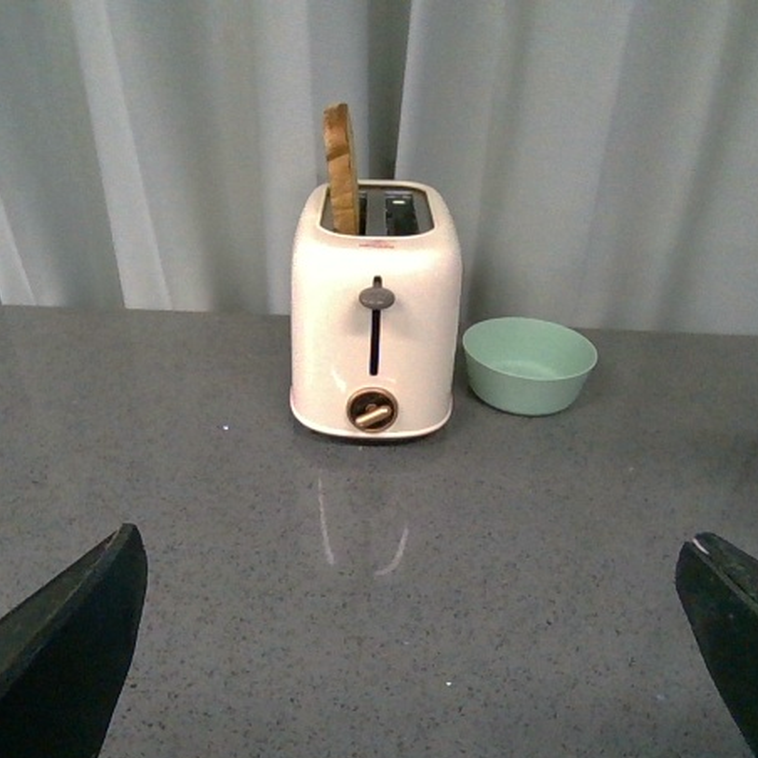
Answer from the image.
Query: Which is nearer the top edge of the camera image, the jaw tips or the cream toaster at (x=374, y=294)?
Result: The cream toaster at (x=374, y=294)
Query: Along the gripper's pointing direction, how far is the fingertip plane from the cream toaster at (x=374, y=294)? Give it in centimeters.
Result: 35.4 centimeters
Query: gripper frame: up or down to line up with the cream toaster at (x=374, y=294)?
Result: Down
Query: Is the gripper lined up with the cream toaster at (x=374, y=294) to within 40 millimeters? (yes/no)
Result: No
